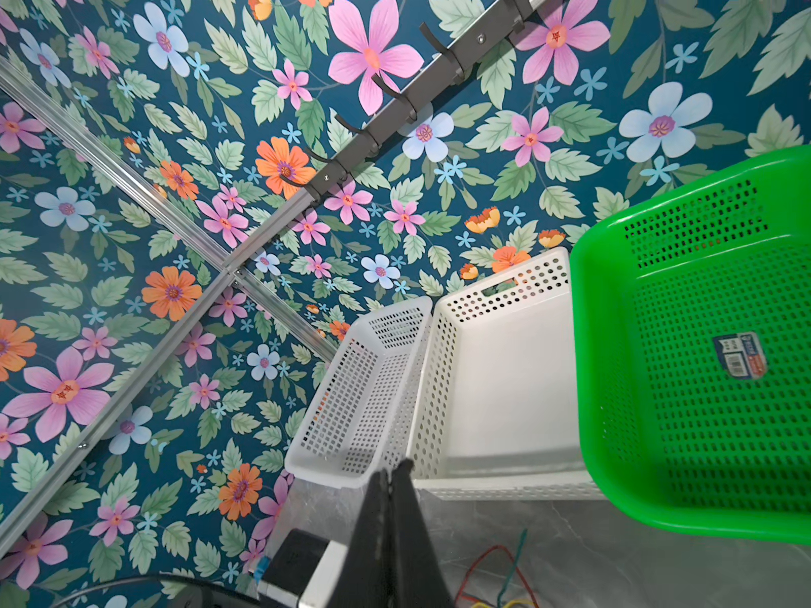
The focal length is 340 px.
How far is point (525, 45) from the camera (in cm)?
39.7
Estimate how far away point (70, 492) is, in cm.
59.9
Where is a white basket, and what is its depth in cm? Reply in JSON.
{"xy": [353, 433], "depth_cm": 74.1}
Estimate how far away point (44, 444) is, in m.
0.59
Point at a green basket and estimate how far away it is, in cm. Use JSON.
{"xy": [715, 452], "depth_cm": 33.1}
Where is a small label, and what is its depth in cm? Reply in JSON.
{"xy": [742, 357], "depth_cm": 36.0}
